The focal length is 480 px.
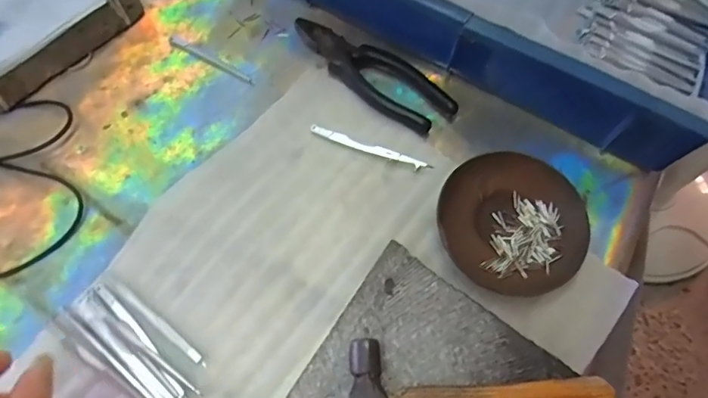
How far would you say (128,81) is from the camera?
432 millimetres

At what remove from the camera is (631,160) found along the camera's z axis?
1.360 feet

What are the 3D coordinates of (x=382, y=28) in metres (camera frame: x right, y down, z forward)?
(0.026, -0.154, 0.435)

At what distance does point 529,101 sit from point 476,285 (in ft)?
0.581

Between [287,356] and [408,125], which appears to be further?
[408,125]

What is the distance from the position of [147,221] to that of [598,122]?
1.223 ft

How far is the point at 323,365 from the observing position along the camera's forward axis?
29.3cm

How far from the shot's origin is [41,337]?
1.117 ft

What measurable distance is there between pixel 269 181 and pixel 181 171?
75 millimetres

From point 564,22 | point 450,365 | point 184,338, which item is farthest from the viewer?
point 564,22

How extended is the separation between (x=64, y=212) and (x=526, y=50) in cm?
38.1

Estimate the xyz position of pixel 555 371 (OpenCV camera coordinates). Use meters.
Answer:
(0.125, 0.107, 0.298)

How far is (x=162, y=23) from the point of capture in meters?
0.455

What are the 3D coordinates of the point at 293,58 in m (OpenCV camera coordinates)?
(-0.057, -0.131, 0.449)

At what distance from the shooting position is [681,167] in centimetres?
84.2

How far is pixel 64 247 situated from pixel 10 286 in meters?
0.044

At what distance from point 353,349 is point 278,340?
0.089m

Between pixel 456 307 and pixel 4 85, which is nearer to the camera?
pixel 456 307

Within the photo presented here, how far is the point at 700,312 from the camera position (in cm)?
97.4

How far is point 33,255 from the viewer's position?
36.9cm

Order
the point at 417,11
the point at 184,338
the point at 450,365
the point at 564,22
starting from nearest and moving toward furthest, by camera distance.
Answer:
the point at 450,365, the point at 184,338, the point at 417,11, the point at 564,22

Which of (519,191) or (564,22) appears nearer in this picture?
(519,191)

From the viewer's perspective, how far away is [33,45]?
39.4cm
